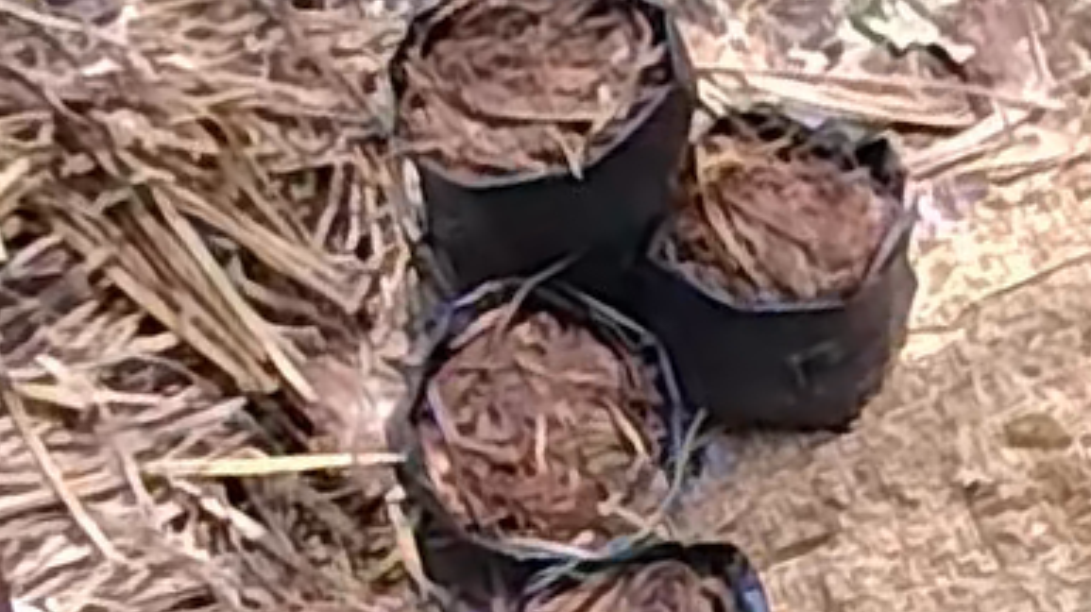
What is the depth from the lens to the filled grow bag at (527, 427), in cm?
71.0
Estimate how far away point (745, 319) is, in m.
0.68
